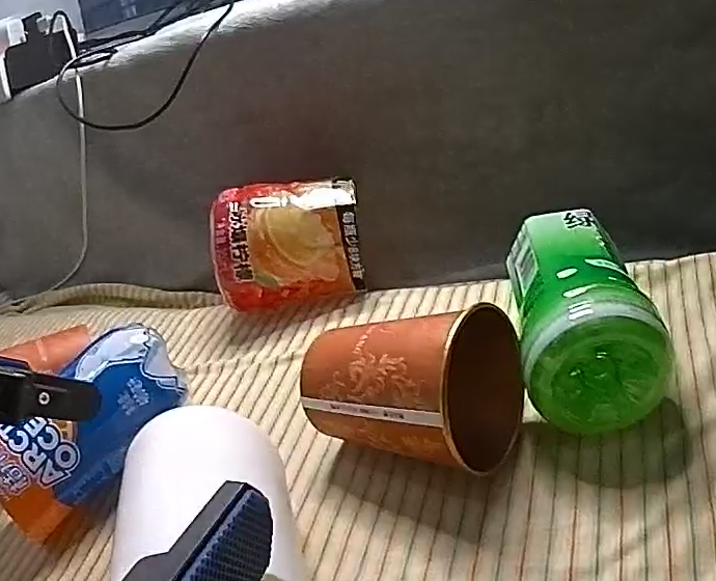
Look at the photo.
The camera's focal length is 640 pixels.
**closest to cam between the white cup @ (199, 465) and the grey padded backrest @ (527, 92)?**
white cup

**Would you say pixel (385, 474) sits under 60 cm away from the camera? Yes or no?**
yes

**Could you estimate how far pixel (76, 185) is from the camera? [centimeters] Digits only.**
52.1

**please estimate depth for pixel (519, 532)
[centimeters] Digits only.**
23.0

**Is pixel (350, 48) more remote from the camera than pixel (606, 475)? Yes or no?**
yes

